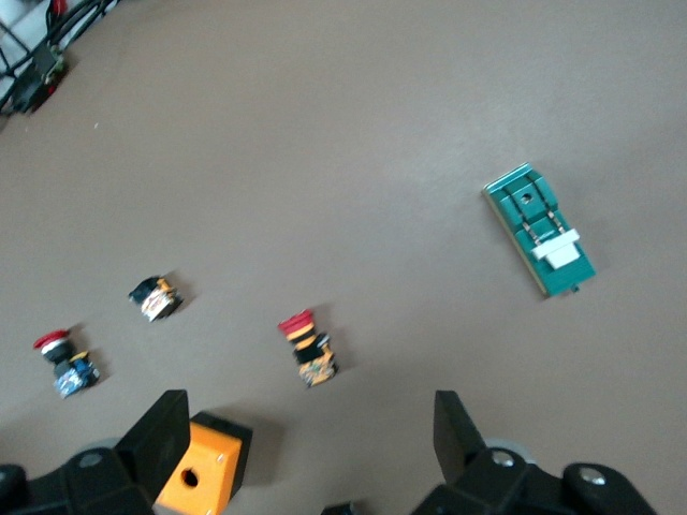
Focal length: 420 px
The spot at pixel (161, 223) is at a depth of 19.3 inches.
The spot at pixel (294, 124) is at a depth of 17.7 inches.
The distance from the camera to the spot at pixel (224, 426) is 18.8 inches.
The range from the camera to the spot at pixel (292, 77) is 17.7 inches.
